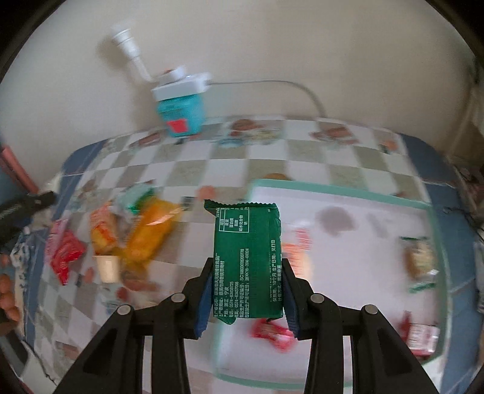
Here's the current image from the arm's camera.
Give the depth of the orange packet at [151, 236] relative to the camera. I need it in cm.
Answer:
20.9 centimetres
I'd like to know the distance between the orange packet at [151, 236] and the dark green snack packet at [248, 263]. I need it in cm.
Answer:
15.9 centimetres
What's the dark green snack packet at [248, 263]'s width in cm?
Answer:
3.9 centimetres
